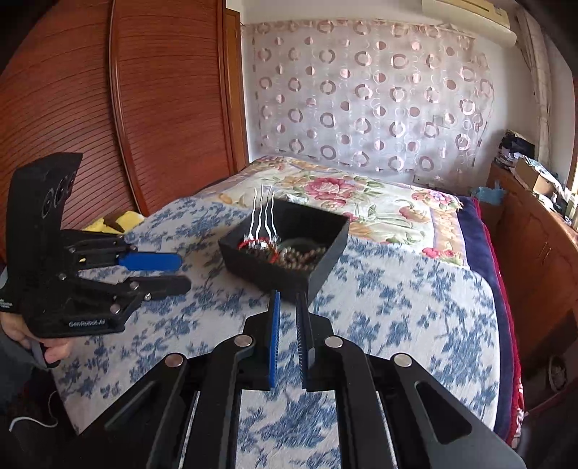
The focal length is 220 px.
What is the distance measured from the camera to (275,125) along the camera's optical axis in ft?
6.690

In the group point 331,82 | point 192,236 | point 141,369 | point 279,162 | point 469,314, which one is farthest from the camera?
point 331,82

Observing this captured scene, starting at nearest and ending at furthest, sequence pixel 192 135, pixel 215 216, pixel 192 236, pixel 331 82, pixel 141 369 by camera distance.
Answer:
pixel 141 369
pixel 192 236
pixel 215 216
pixel 192 135
pixel 331 82

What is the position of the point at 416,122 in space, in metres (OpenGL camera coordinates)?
(1.099, 1.029, -1.460)

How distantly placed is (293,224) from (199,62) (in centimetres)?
118.3

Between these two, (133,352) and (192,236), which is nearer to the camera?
(133,352)

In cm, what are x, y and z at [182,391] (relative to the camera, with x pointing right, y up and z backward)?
(-3.7, -5.1, -5.8)

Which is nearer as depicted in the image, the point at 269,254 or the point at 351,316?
the point at 351,316

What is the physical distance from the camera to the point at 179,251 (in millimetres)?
343

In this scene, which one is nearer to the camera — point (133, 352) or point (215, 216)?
point (133, 352)

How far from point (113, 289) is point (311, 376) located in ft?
0.448

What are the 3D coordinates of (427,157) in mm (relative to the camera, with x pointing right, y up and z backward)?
(1231, 756, -1581)

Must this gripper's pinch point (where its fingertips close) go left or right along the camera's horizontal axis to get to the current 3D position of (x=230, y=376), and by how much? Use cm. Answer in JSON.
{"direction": "left", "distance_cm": 2.0}

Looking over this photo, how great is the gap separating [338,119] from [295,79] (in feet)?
1.873

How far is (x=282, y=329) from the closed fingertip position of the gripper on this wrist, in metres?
0.117

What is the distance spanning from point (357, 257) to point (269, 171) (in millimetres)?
1119

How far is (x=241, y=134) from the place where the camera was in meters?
2.141

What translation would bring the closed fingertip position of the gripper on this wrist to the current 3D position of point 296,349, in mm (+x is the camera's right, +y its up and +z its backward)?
(8, -73, -80)

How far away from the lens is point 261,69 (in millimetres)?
1699

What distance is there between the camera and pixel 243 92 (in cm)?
192.1

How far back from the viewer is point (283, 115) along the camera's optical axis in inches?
76.33

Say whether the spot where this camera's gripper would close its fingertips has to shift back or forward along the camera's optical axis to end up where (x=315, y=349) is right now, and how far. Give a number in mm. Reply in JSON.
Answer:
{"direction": "back", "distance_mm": 51}

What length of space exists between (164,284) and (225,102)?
4.464ft

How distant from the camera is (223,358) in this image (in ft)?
0.228

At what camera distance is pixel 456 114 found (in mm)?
1218

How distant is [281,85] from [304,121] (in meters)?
0.437

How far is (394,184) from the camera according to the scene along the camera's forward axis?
119.9cm
